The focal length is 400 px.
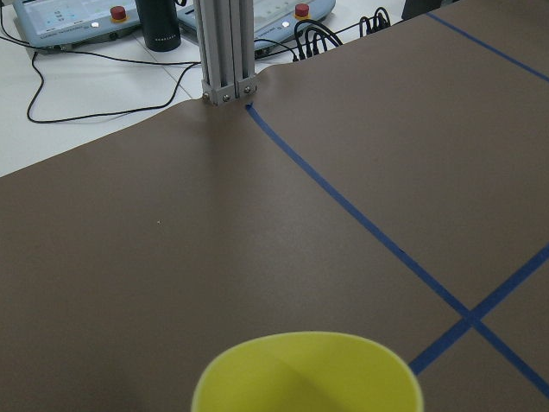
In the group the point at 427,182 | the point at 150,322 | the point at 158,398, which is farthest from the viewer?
the point at 427,182

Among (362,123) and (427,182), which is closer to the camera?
(427,182)

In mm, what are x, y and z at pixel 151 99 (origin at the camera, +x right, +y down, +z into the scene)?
(-199, -172, 648)

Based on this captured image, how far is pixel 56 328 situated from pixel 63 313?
14mm

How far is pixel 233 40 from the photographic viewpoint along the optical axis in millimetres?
471

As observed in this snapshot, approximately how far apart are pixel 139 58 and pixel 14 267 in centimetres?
48.7

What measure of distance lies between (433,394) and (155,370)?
217mm

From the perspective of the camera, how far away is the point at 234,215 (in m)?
0.412

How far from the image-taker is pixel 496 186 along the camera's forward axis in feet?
1.450

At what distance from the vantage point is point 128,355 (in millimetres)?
323

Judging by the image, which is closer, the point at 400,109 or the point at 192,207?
the point at 192,207

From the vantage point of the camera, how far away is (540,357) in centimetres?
32.6

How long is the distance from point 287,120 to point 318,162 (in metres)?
0.081

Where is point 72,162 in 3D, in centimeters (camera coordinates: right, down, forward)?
(-22.8, -4.9, 45.4)

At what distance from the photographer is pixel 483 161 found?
0.467 meters

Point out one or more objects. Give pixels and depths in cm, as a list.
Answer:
- metal post (224, 49): 47.4 cm

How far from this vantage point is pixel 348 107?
0.524m

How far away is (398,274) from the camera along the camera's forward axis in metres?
0.372
